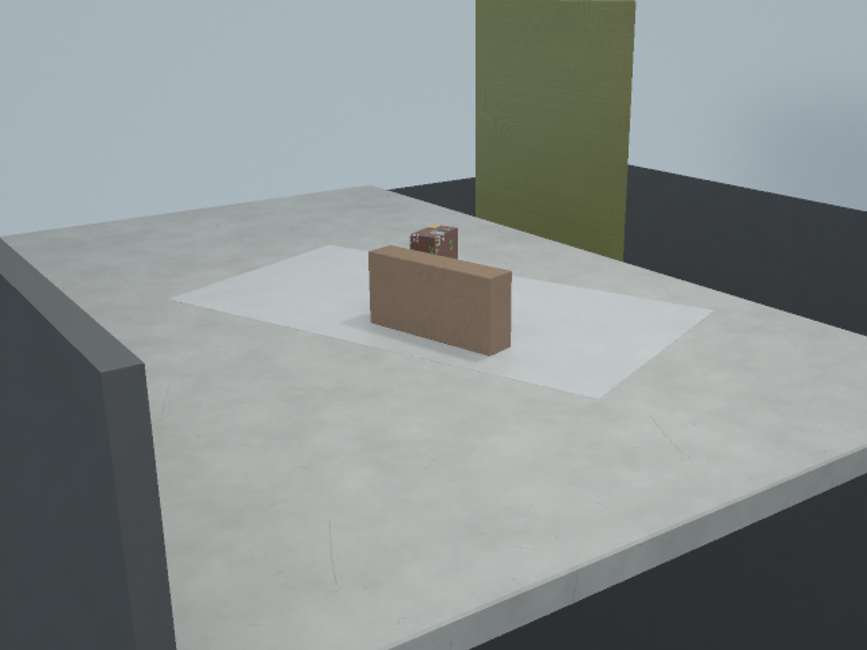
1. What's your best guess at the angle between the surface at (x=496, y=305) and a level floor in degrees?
90
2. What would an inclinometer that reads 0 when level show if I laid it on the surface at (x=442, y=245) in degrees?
90
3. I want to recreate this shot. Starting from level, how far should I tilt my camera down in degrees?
19
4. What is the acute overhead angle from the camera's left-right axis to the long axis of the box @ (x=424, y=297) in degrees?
41
